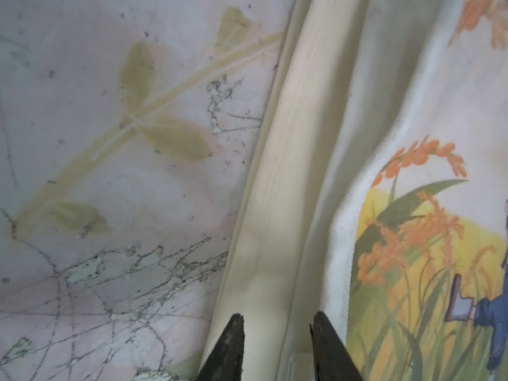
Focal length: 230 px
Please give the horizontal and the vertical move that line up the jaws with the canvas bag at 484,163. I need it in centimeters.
The alignment correction needed for the canvas bag at 484,163 in the end effector's frame is 13.0cm right and 4.0cm up.
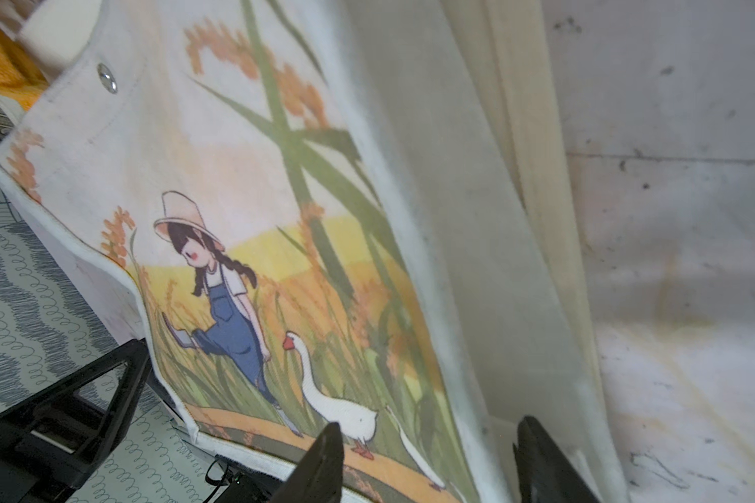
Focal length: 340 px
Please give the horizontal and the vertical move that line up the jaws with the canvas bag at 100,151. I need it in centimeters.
The alignment correction needed for the canvas bag in the end effector's frame is 16.0cm left and 5.2cm up.
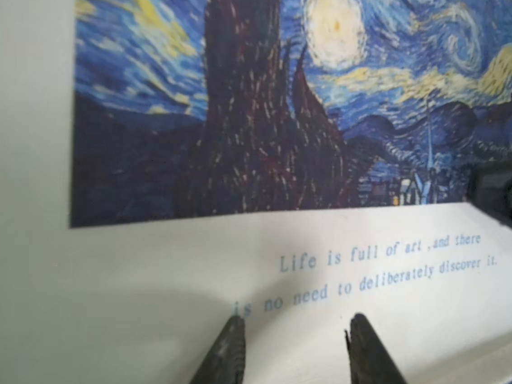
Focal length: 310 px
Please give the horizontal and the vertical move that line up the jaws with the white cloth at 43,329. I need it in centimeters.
The alignment correction needed for the white cloth at 43,329 in the end effector's frame is 6.1cm left and 2.1cm up.
